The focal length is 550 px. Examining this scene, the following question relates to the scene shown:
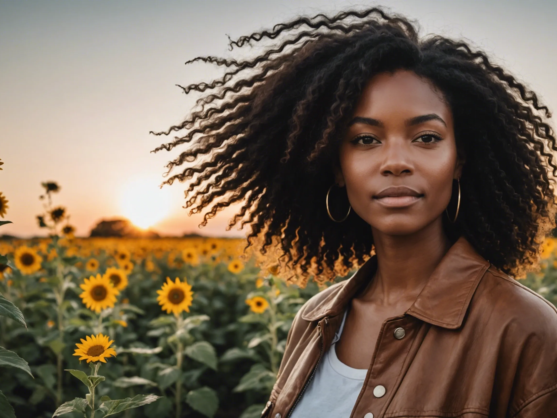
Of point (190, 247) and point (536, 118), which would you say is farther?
point (190, 247)

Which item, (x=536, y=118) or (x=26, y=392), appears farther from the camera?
(x=26, y=392)

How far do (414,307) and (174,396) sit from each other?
3.57 m

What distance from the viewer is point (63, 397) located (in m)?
4.62

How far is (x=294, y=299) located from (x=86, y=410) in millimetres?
3105

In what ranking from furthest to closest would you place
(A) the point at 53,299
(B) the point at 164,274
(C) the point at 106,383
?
(B) the point at 164,274 > (A) the point at 53,299 > (C) the point at 106,383

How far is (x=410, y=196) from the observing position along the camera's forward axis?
71.0 inches

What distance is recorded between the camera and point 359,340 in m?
2.04

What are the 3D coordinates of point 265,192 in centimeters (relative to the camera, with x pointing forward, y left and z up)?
(263, 6, 8)

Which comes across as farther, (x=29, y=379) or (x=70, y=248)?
(x=70, y=248)

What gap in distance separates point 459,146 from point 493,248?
0.42m

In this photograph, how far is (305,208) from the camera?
259 centimetres

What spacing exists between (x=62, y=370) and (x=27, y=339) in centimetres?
90

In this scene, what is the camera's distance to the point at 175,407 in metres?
4.74

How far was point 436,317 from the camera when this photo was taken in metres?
1.70

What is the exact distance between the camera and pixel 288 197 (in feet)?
8.42

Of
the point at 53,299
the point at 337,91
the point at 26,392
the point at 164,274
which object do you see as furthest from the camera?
the point at 164,274

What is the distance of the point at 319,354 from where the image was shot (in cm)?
205

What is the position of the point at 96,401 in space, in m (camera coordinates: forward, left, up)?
(2.61, 0.85, -0.90)

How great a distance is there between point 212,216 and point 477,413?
5.13 feet

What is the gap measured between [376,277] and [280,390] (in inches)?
23.8

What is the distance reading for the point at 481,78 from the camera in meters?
2.14

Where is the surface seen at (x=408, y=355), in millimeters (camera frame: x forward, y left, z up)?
(1716, -409, -462)
